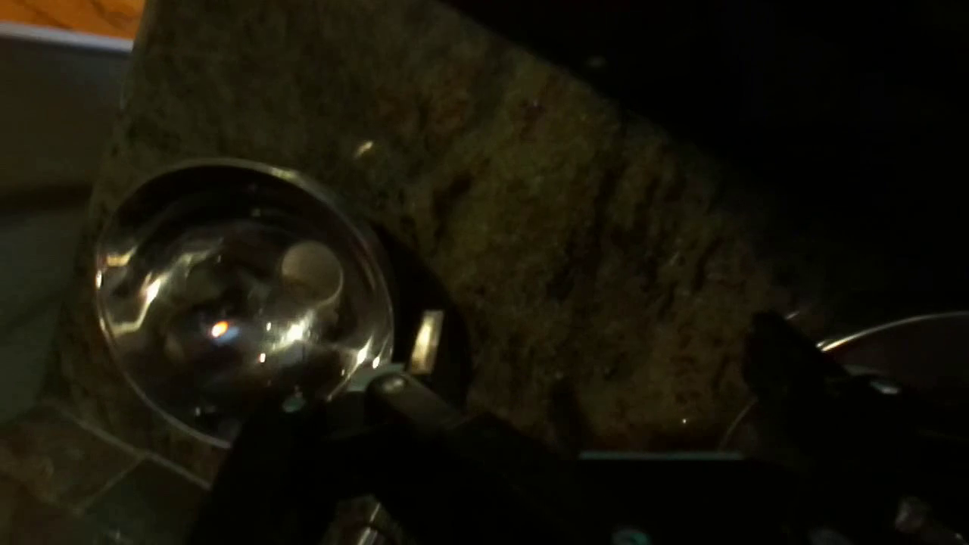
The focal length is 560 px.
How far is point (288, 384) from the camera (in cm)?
23.8
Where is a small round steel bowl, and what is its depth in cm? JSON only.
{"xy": [244, 303], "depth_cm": 23.7}
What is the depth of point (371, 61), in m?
0.235
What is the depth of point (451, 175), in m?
0.244
